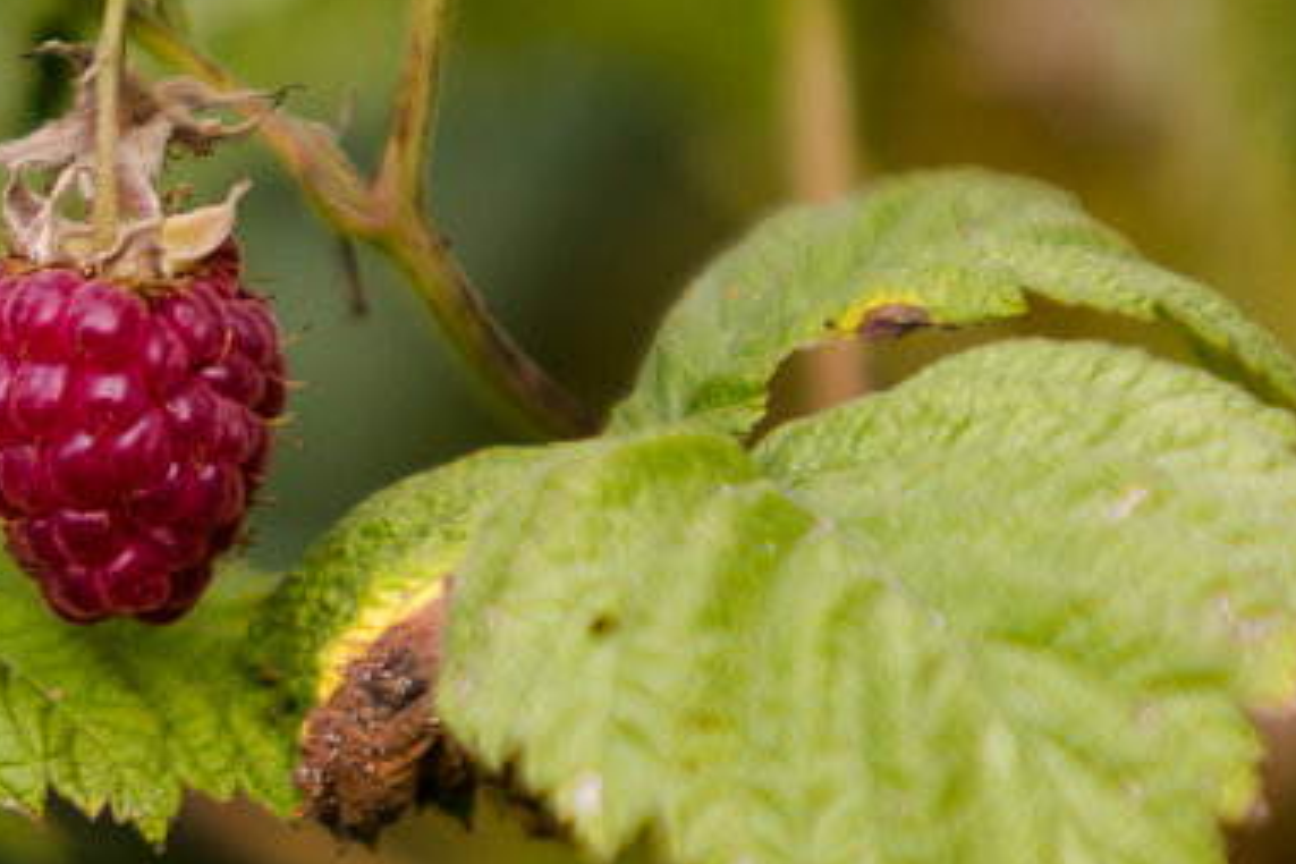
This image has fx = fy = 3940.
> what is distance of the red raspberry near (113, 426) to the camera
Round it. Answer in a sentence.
The red raspberry near (113, 426) sits 20 cm from the camera.
